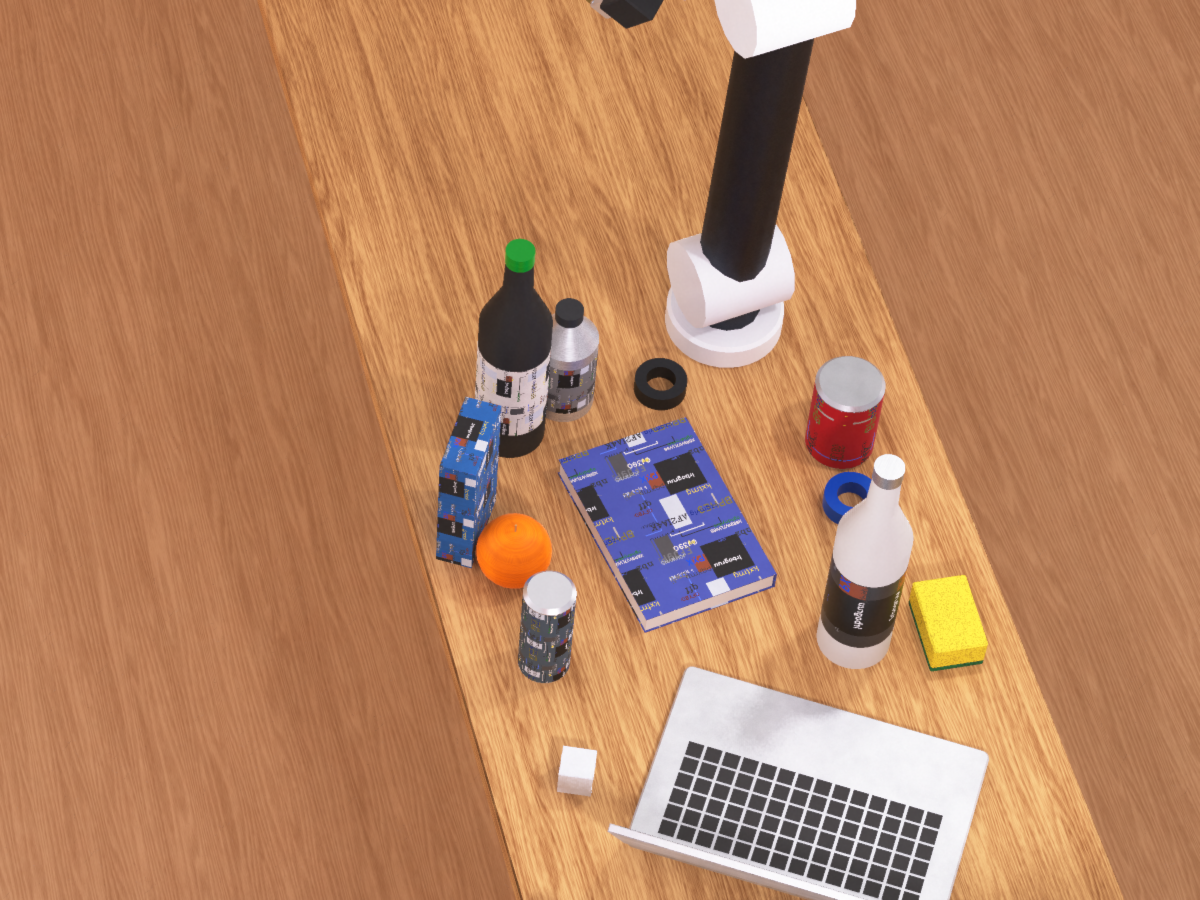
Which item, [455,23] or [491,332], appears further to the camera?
[455,23]

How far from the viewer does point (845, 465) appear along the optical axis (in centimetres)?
375.1

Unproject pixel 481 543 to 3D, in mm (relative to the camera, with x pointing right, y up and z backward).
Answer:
(-121, -96, -3613)

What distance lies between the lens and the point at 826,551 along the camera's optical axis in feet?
12.129

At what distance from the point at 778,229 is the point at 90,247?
4.442ft

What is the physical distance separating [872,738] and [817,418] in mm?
364

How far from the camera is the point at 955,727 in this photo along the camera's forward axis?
3.578 meters

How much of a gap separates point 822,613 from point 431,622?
0.987 m

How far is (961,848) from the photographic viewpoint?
3.481 m

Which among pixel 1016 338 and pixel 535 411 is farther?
pixel 1016 338

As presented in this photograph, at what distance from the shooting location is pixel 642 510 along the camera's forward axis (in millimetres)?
3684

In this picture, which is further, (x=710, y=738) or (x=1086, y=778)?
(x=1086, y=778)

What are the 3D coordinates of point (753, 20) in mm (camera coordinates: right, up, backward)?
(146, 409, -3363)

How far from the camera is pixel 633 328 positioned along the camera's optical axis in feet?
12.654

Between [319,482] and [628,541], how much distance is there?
1.010 meters

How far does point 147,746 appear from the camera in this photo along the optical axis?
14.237 ft

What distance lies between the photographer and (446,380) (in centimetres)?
380.0
